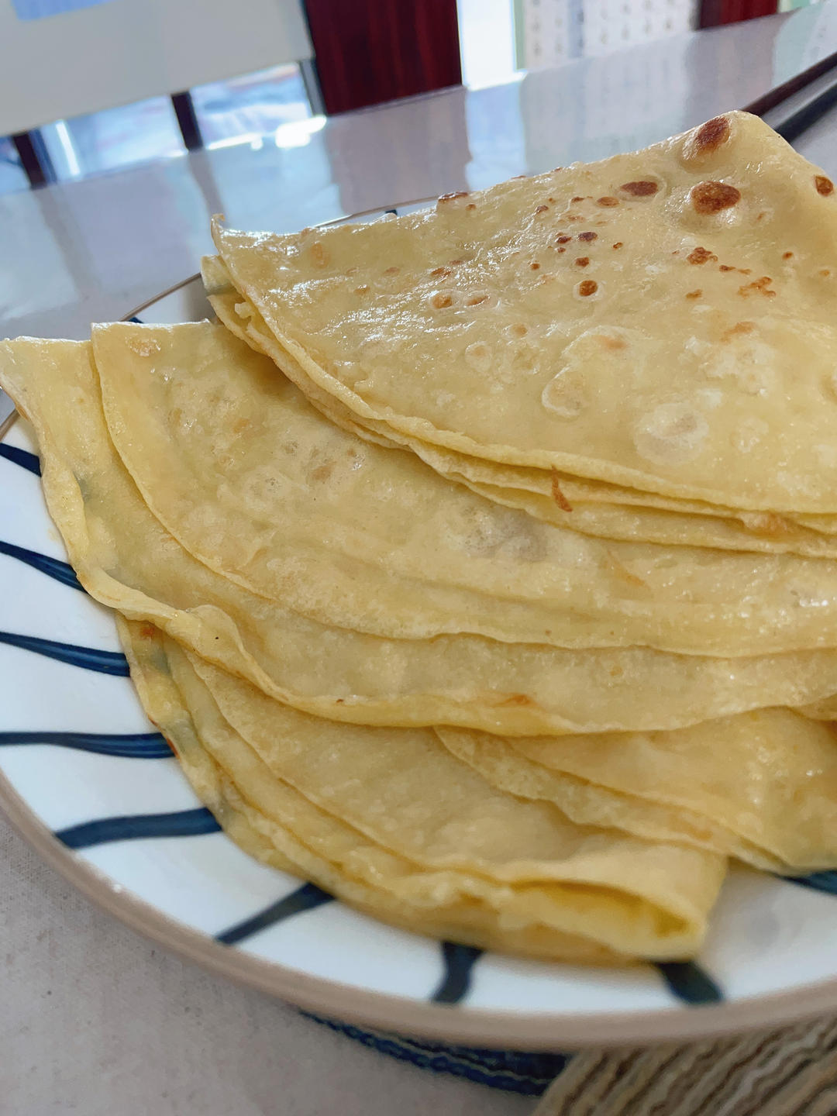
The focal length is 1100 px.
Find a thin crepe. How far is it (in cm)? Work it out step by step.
Position in the image: (433, 827)
Edges: (143, 693), (697, 943)
Apparent size = √((697 - 143)² + (943 - 693)²) = 608 px
Actual size ≈ 12.5 cm
Distance from the camera = focal length · actual size / apparent size = 1100 · 12.5 / 608 = 22.6 cm
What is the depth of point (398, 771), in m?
0.244
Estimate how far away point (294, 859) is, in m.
0.229
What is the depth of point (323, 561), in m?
0.277
